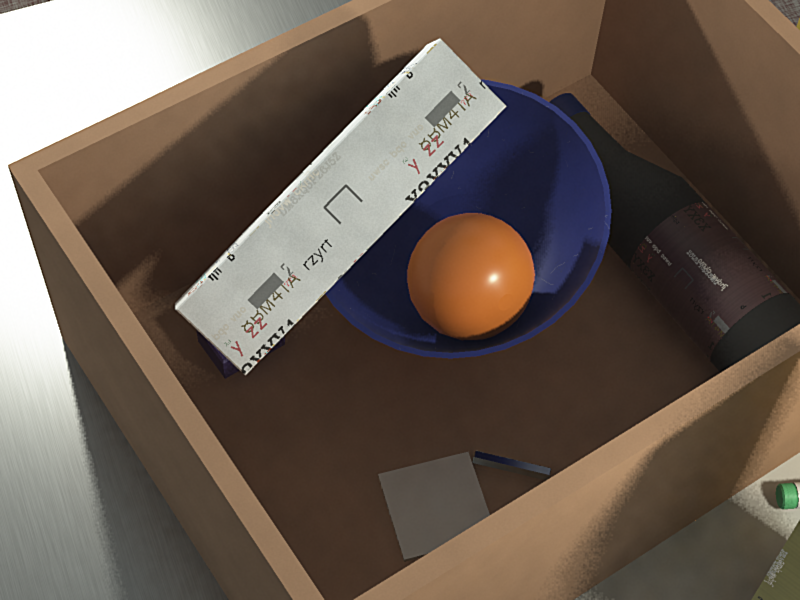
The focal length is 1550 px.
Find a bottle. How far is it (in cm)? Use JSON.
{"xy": [687, 253], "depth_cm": 89.8}
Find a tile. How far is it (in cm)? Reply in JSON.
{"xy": [432, 503], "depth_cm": 86.9}
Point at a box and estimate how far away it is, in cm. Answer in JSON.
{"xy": [339, 206], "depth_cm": 78.2}
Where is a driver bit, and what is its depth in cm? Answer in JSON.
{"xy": [511, 465], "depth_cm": 87.9}
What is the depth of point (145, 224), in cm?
87.1
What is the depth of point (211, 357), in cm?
91.3
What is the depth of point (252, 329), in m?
0.780
